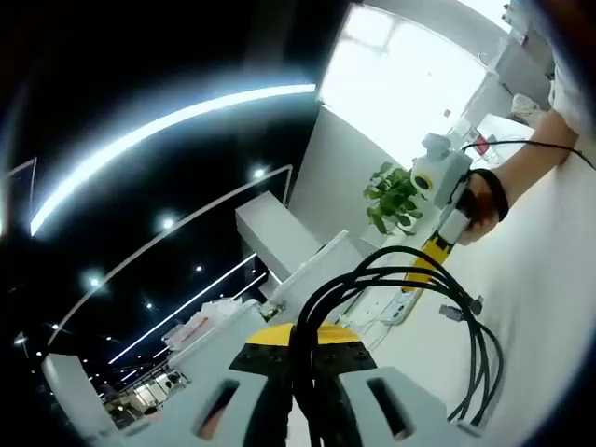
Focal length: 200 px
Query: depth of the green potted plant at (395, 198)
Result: ~29.6 in
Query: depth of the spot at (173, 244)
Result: ~120.0 in
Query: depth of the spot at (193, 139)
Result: ~79.0 in
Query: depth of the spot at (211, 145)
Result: ~88.9 in
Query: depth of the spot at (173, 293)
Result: ~152.9 in
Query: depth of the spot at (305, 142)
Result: ~136.2 in
